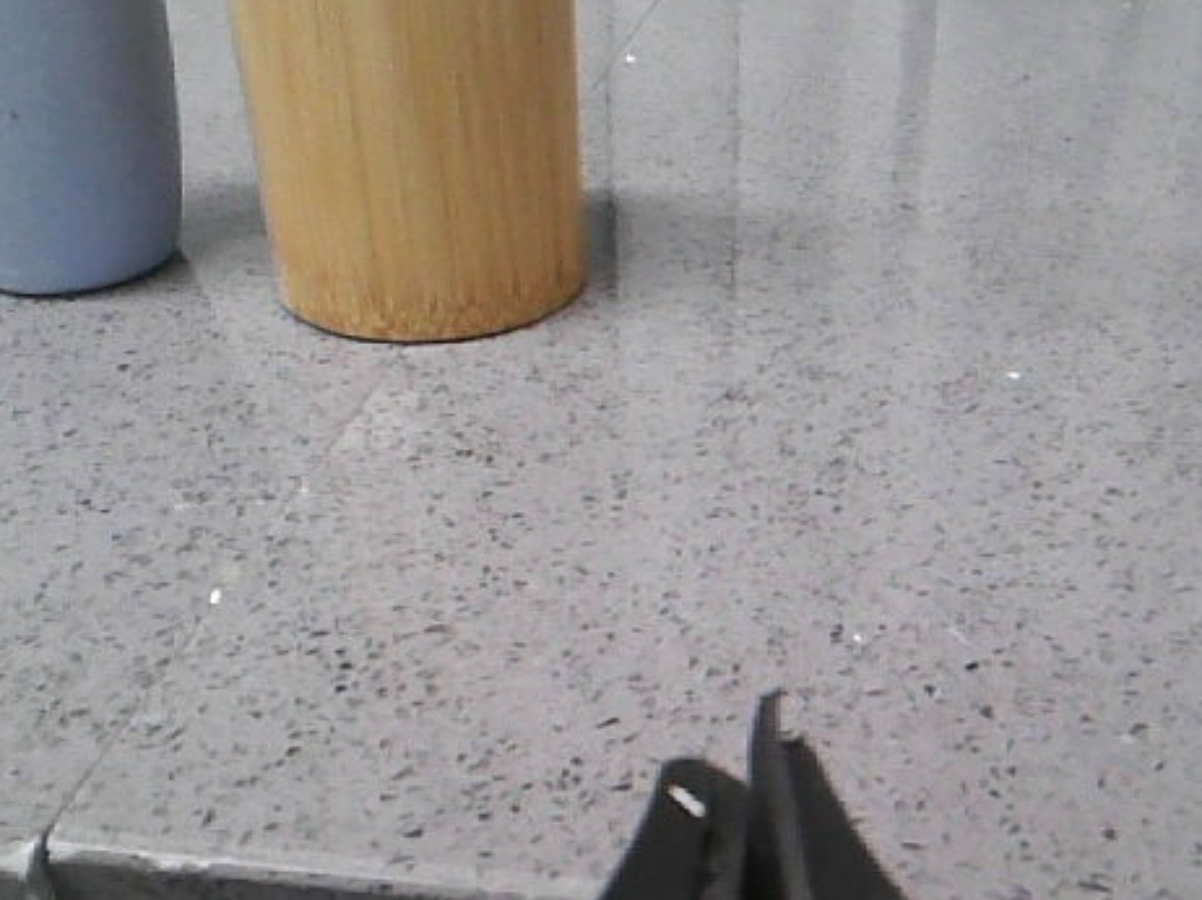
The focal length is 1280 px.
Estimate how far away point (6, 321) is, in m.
0.326
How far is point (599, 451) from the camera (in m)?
0.276
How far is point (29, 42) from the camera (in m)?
0.297
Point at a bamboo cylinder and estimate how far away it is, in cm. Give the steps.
Position in the image: (404, 35)
Endpoints: (253, 127), (575, 111)
Apparent size = sqrt((575 - 253)**2 + (127 - 111)**2) = 322 px
Real size ~ 7.5 cm
Distance from the camera = focal length * real size / apparent size = 1280 * 7.5 / 322 = 29.8 cm
